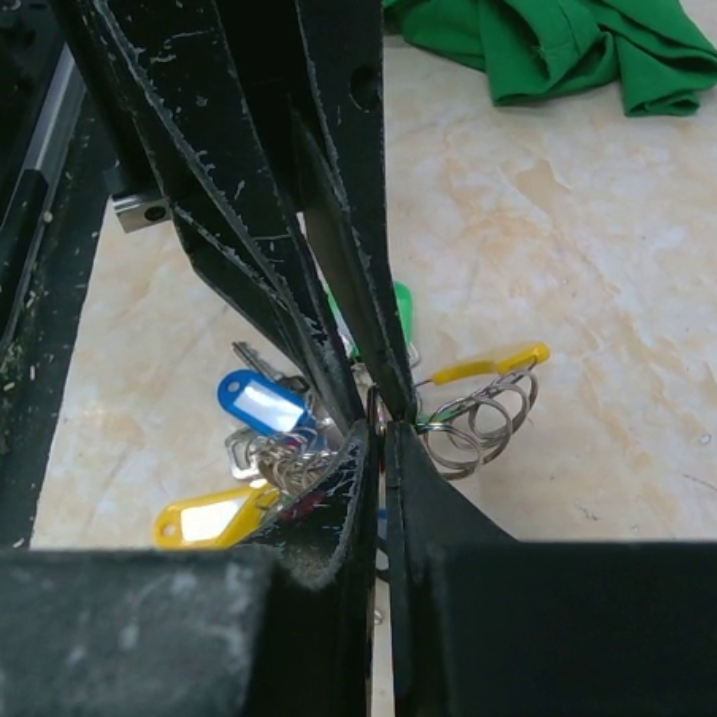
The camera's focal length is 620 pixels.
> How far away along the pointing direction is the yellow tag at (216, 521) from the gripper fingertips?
31mm
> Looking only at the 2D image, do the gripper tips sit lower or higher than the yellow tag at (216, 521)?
higher
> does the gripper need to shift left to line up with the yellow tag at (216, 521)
yes
